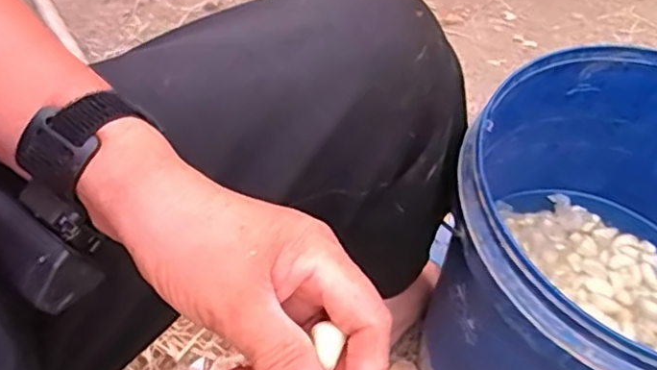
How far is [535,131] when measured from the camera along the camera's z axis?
63.0 centimetres

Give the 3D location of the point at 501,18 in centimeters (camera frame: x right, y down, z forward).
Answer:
(32.0, -30.9, 117.0)

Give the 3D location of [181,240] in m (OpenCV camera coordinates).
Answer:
(-0.060, 0.023, 0.260)

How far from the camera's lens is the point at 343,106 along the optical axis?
14.47 inches

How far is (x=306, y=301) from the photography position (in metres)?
0.28

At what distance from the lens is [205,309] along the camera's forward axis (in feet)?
0.84

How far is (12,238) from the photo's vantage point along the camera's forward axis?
11.96 inches

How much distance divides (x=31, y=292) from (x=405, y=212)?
27.1 cm

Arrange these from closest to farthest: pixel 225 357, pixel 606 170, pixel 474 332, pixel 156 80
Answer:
pixel 156 80 < pixel 474 332 < pixel 606 170 < pixel 225 357

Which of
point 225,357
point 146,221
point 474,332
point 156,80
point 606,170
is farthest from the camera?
point 225,357

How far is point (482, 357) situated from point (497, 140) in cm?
20.3

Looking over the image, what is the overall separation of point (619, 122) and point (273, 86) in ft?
1.36

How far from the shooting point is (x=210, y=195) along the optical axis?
27.3cm

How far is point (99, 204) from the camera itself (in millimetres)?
276

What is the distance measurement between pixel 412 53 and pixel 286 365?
0.652 feet

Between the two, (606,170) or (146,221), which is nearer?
(146,221)

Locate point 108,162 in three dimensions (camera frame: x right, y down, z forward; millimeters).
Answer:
(-96, -10, 274)

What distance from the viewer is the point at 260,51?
0.37m

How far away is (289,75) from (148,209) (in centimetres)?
13.9

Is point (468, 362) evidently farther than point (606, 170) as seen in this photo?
No

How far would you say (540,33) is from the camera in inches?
44.83

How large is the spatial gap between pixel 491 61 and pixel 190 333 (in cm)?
68.0

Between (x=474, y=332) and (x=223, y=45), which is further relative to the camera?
(x=474, y=332)
